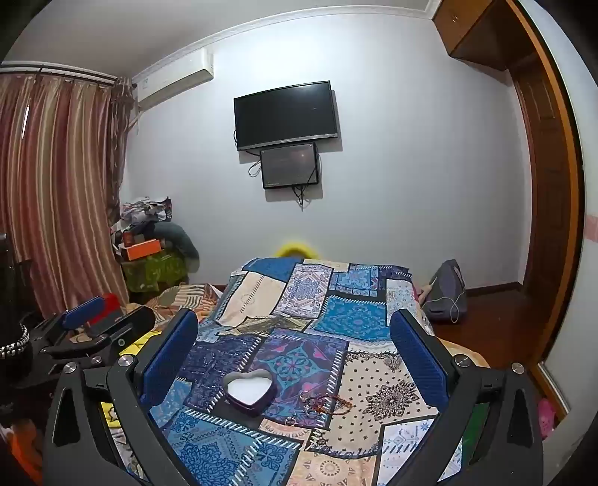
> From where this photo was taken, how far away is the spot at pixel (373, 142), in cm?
141.6 cm
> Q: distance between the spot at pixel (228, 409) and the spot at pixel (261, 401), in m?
0.067 m
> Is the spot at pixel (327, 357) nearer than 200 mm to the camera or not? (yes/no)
no
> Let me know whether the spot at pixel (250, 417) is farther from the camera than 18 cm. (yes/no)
yes
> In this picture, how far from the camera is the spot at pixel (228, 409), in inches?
13.3 in
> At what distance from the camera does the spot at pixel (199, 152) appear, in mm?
1702 mm
